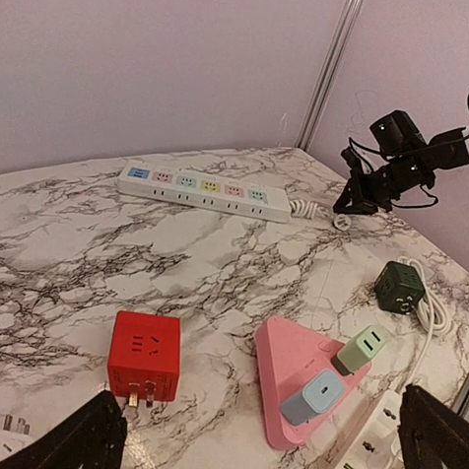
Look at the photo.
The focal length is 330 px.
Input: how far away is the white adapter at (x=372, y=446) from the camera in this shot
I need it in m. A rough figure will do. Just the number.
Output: 0.26
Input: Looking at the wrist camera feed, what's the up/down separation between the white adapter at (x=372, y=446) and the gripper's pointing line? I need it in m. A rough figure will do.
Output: down 0.20
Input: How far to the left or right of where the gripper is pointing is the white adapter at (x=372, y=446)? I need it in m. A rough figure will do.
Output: right 0.11
